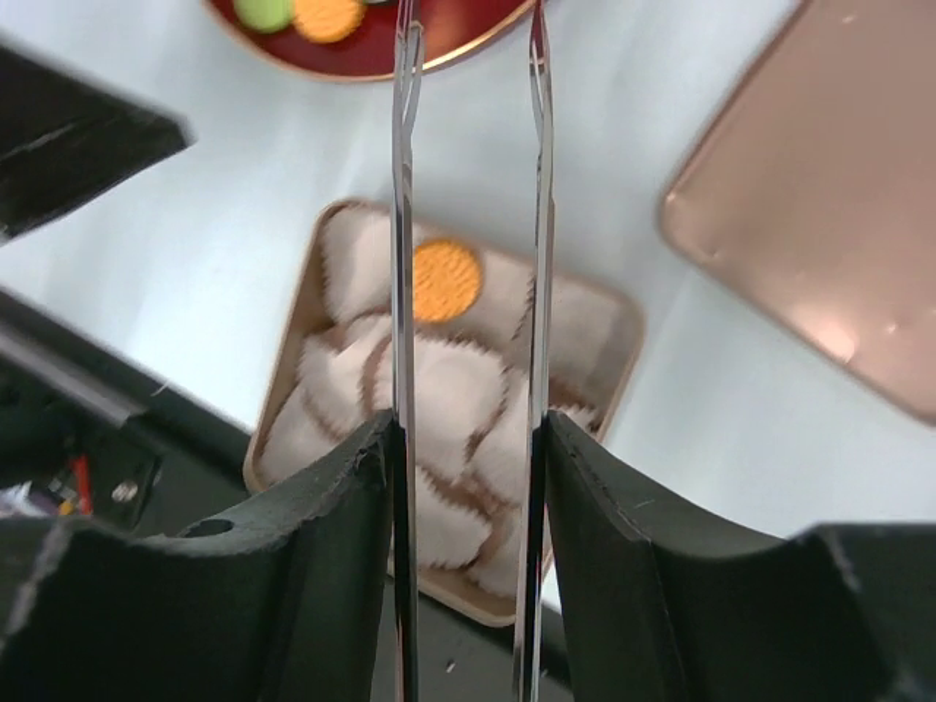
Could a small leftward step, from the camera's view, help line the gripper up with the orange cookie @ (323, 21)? yes
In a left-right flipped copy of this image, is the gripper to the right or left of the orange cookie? left
